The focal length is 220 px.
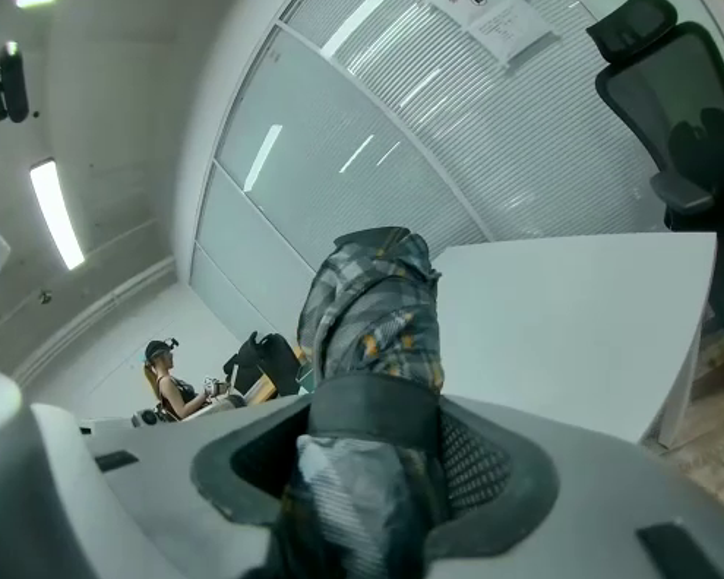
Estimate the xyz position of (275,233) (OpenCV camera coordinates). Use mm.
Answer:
(-621, -398, 1507)

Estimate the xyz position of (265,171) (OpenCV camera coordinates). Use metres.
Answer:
(-0.633, -0.752, 1.266)

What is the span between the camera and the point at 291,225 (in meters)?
1.425

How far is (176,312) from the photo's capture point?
2494 mm

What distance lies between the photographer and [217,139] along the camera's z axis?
4.035 feet

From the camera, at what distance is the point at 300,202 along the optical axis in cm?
129.9

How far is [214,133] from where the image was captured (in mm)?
1235

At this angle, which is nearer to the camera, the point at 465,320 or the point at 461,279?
the point at 465,320

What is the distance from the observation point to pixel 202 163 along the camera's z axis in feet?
4.646

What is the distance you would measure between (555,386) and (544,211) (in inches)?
37.74

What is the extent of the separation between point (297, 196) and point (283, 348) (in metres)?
0.897

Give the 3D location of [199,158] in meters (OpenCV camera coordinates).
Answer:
(-1.327, -1.031, 1.404)

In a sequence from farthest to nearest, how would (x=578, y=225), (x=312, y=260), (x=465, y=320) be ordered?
(x=312, y=260) > (x=578, y=225) > (x=465, y=320)

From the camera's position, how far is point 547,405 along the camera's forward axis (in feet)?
0.669

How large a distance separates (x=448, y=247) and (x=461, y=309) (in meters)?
0.562

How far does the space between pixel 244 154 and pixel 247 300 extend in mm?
1404

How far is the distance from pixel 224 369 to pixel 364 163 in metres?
2.904

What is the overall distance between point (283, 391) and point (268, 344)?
305 mm

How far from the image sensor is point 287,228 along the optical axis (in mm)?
1452

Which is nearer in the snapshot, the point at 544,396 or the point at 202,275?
the point at 544,396

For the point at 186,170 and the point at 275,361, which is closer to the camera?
the point at 275,361

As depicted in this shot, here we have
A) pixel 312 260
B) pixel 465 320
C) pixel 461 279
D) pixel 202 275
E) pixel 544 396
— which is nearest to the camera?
pixel 544 396

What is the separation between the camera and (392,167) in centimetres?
98.7
